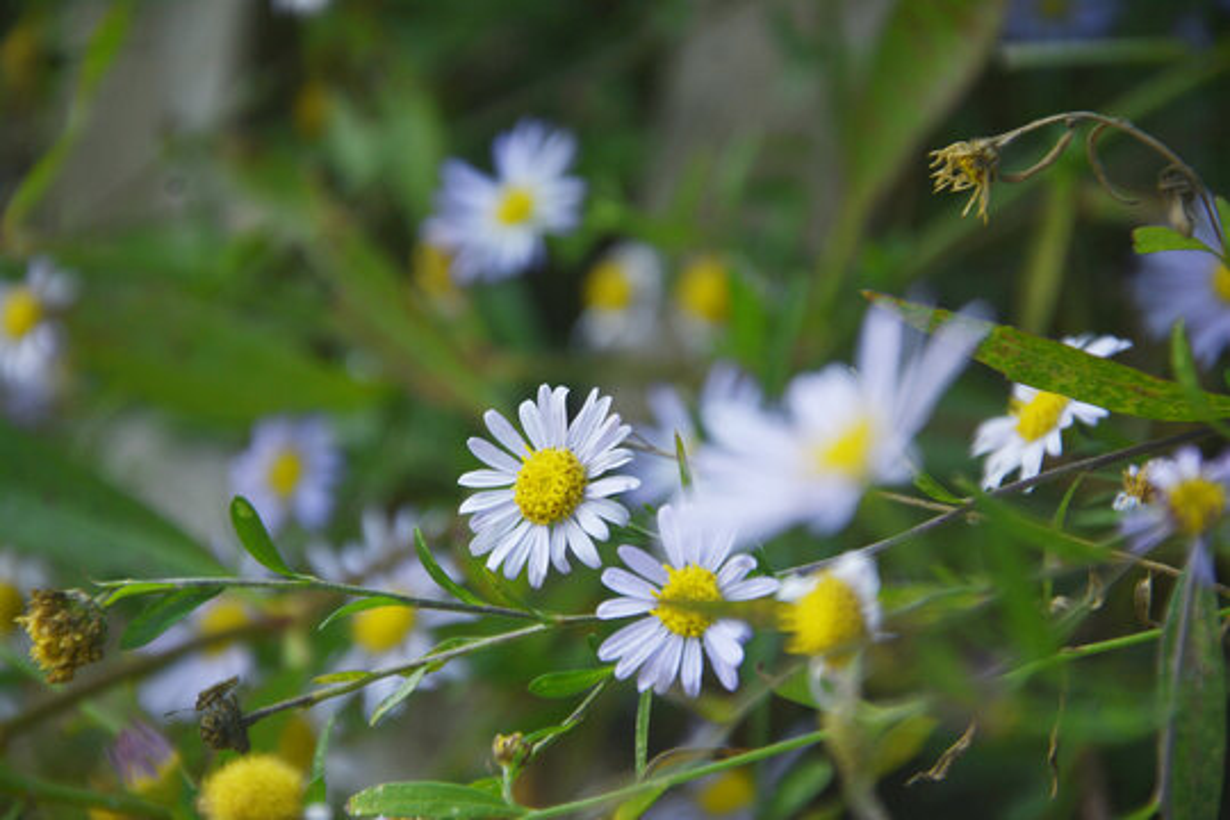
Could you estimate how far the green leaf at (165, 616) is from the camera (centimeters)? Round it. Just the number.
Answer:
18
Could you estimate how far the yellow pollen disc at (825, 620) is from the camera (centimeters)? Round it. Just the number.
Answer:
15
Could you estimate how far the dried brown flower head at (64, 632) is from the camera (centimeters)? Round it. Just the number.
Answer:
17
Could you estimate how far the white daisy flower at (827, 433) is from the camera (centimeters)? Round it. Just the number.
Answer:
14
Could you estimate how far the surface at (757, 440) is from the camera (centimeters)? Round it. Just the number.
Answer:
15
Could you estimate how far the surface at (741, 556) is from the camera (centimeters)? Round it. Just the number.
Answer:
16
